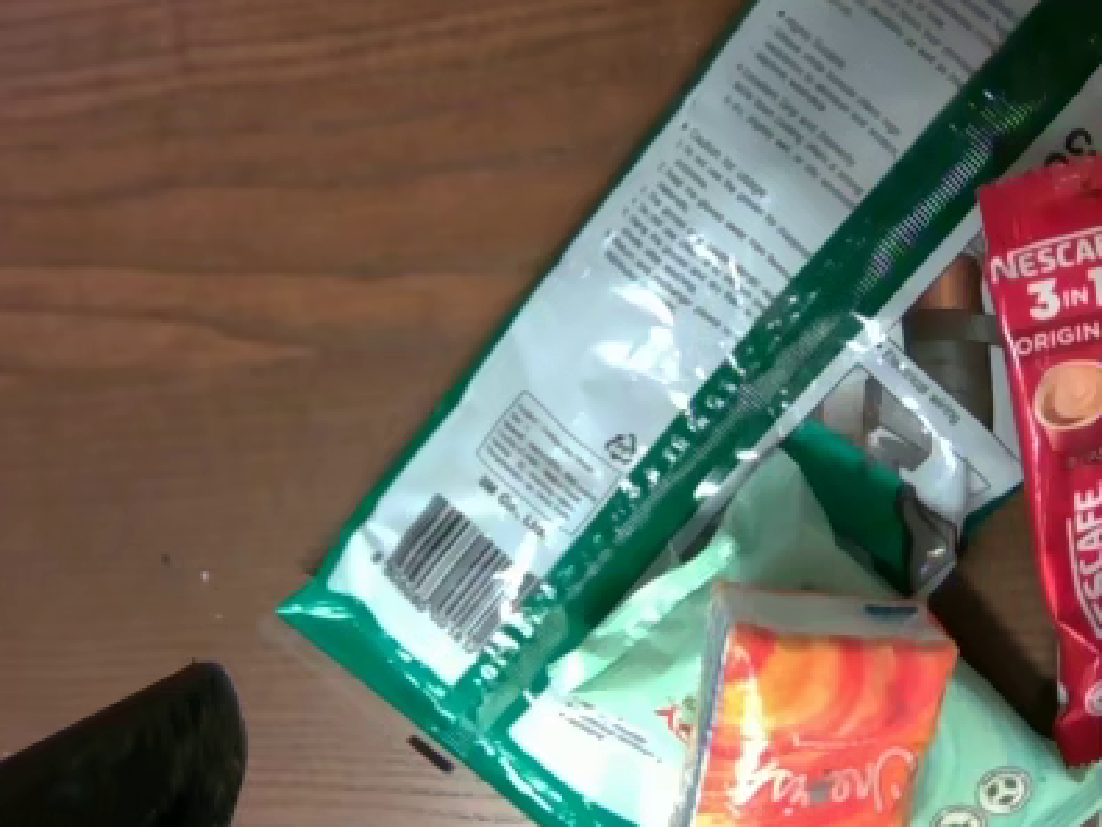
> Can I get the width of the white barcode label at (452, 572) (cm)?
3.5 cm.
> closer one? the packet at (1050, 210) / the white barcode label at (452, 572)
The packet.
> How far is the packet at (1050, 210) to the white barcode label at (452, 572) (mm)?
175 mm.
